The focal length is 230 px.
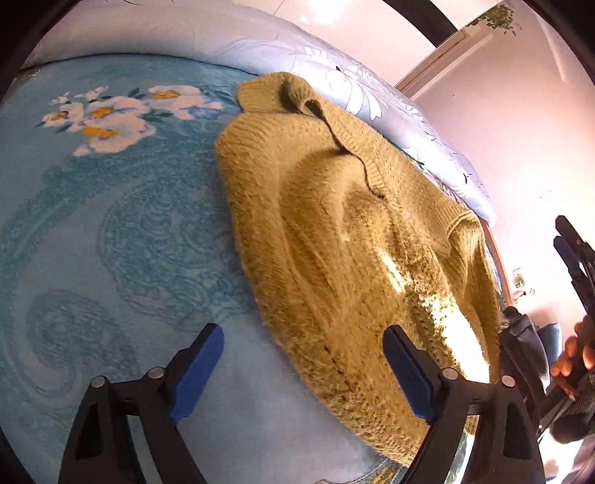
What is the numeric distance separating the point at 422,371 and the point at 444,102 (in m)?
3.552

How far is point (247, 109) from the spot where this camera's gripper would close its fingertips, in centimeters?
22.3

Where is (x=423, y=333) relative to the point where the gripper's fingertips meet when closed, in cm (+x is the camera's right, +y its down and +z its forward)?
(10.1, 2.5, 3.3)

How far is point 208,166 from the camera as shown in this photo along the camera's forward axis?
0.156 meters

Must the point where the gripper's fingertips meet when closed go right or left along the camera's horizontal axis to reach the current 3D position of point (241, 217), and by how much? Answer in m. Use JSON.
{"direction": "left", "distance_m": 0.033}

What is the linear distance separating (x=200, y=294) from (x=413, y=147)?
0.514 metres

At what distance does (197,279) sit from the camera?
0.399 feet

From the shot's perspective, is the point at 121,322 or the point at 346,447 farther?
the point at 346,447

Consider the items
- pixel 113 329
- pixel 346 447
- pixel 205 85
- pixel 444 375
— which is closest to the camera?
pixel 444 375

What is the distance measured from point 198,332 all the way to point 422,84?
397.3 cm

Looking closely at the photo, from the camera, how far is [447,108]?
2063 millimetres

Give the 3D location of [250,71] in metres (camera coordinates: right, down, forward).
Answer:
(-0.078, -0.290, 0.254)

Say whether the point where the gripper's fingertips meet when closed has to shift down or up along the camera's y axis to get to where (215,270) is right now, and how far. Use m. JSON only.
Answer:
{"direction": "up", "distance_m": 0.029}

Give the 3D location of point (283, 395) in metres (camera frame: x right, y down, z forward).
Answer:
(-0.010, 0.078, 0.117)

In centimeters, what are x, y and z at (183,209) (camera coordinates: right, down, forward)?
(-7.7, -3.4, 13.4)

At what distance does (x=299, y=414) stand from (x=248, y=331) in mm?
60

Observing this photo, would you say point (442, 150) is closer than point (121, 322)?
No

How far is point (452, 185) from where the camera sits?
0.534 m

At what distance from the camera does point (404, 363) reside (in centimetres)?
8.3

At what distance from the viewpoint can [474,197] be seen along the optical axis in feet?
1.947

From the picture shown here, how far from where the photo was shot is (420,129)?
0.462 metres

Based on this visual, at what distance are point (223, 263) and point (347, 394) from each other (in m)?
0.106

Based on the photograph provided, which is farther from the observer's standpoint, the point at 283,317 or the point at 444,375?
the point at 283,317

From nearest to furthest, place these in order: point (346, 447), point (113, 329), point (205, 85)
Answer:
point (113, 329) → point (346, 447) → point (205, 85)

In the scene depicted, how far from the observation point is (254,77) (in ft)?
0.840

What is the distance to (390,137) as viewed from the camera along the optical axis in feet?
1.310

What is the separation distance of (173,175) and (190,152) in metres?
0.029
